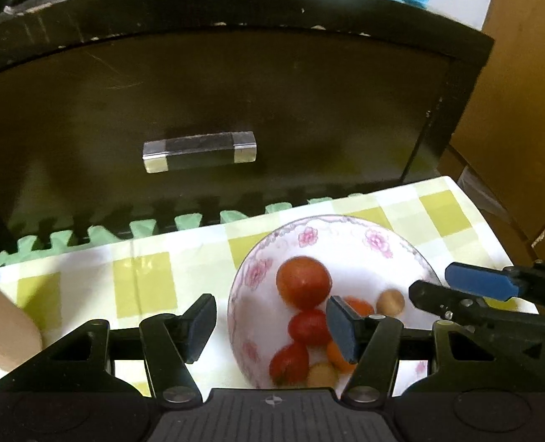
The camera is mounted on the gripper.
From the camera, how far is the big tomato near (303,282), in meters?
Approximately 0.23 m.

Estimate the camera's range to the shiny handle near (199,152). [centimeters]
Approximately 23 cm.

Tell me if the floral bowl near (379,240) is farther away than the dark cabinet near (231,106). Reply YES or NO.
YES.

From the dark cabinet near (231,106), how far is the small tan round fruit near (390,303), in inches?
About 8 in.

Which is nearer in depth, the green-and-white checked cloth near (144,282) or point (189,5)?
Point (189,5).

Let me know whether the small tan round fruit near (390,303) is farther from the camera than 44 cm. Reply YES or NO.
NO.

